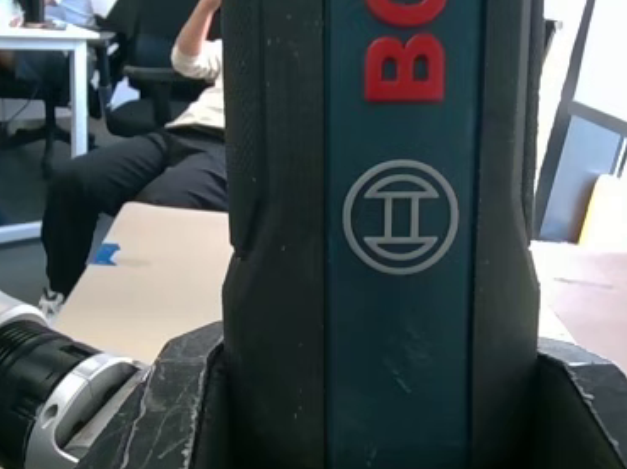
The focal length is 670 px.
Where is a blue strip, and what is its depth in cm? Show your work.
Position in the image: (397, 158)
Edges: (329, 179), (475, 180)
Apparent size = sqrt((475 - 329)^2 + (180 - 179)^2) = 146 px
Physical size: about 1.5 cm
Depth = focal length * physical size / apparent size = 670 * 1.5 / 146 = 6.9 cm
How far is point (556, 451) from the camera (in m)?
0.075
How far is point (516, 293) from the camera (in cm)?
7.2
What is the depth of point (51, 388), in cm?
23.4
